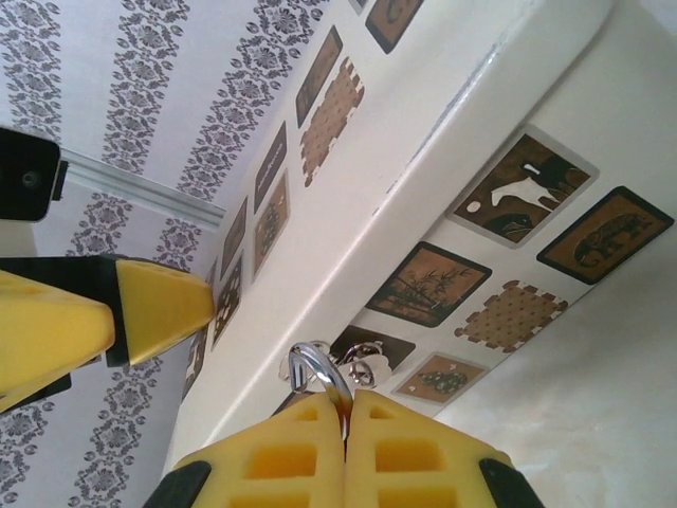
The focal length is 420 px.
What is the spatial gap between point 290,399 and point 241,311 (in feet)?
0.153

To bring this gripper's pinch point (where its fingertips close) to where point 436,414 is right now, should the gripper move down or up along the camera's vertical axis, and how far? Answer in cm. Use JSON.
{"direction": "down", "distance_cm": 3.0}

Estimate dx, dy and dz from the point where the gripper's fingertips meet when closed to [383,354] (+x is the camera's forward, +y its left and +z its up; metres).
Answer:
(0.043, -0.014, 0.004)

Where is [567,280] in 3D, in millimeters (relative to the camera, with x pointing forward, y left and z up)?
(127, -70, -7)

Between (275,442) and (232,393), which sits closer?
(275,442)

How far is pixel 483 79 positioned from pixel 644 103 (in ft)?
0.132

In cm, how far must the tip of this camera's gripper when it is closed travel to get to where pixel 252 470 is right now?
3.0

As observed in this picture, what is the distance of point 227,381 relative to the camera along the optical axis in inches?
6.17

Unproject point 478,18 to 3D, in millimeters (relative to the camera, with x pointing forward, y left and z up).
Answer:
(84, -29, 49)

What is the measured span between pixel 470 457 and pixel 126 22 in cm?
61.0

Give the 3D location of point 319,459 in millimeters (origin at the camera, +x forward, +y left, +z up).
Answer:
(65, 3, -32)

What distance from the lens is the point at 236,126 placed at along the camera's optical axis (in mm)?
635

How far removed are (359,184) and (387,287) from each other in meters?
0.030

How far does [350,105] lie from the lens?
0.133 m

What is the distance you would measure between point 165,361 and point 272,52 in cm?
53.0

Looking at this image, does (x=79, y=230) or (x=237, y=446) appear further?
(x=79, y=230)

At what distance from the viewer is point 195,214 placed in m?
0.826

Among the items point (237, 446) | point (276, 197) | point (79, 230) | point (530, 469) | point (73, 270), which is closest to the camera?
point (237, 446)

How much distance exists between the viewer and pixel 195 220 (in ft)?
2.729

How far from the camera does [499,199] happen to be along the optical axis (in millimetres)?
102

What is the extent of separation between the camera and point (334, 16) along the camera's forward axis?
0.189m

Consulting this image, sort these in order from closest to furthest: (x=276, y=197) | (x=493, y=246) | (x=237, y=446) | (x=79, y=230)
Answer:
(x=237, y=446) → (x=493, y=246) → (x=276, y=197) → (x=79, y=230)

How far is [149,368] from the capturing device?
70.6cm

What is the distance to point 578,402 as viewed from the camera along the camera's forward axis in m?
0.126

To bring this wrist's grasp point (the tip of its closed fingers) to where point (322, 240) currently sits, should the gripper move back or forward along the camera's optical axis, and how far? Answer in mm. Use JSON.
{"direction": "forward", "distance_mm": 26}

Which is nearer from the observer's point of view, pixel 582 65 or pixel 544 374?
pixel 582 65

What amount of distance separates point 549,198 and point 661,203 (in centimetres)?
3.4
